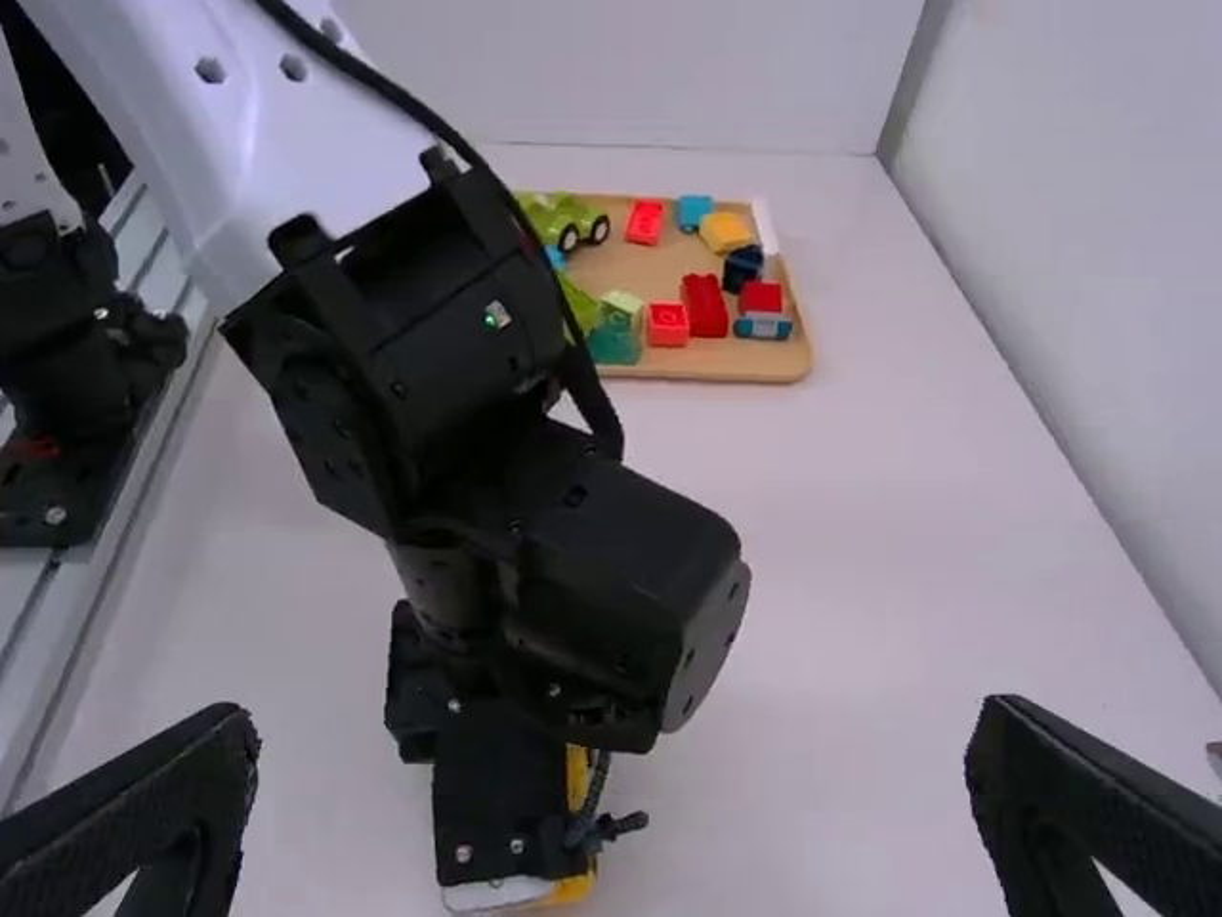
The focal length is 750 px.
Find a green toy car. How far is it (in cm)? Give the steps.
Position in the image: (566, 220)
Opposite edges: (519, 194), (601, 244)
Size in the image = √((601 − 519)² + (244 − 194)²) = 96 px
Actual size ≈ 8.9 cm
Distance = focal length × actual size ÷ size in the image = 750 × 8.9 ÷ 96 = 69.5 cm
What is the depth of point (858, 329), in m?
0.676
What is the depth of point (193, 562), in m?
0.465
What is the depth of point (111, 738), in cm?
39.2
